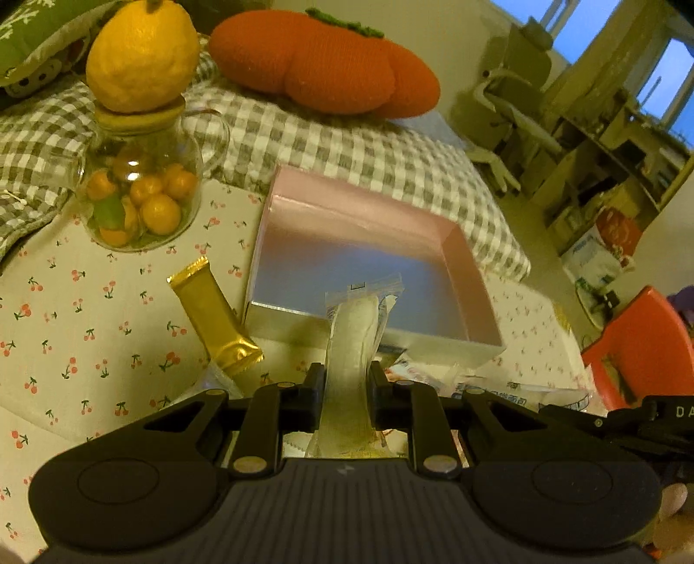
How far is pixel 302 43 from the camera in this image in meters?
0.300

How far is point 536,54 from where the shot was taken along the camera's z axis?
1.337 meters

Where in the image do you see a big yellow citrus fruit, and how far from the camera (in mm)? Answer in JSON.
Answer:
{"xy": [141, 57], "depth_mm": 141}

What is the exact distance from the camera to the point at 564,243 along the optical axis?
5.371 ft

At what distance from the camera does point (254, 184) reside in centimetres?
37.0

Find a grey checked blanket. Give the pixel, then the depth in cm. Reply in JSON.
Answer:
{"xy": [347, 143], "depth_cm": 38.8}

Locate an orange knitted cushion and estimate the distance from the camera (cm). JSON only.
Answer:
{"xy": [321, 65], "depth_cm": 30.8}

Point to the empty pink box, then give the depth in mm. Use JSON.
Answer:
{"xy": [473, 278], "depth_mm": 371}

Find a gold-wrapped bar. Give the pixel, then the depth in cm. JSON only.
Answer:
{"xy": [213, 321], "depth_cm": 24.3}

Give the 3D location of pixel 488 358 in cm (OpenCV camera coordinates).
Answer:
(15.2, 6.7, 31.2)

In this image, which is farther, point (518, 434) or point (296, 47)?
point (296, 47)

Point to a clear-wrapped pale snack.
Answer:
(354, 339)

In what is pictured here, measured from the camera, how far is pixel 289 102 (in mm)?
386

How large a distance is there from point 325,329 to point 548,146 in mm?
1990

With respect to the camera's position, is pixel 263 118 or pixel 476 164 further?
pixel 476 164

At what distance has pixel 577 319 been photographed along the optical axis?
1290 millimetres

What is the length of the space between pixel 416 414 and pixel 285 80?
0.391 m

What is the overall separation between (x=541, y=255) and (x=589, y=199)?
0.545 m

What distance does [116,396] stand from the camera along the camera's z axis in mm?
185

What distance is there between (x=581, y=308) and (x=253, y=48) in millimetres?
1799

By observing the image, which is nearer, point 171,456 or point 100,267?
point 171,456

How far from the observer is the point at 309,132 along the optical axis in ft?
1.213

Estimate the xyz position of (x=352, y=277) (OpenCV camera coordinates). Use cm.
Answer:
(0.9, -1.8, 34.5)
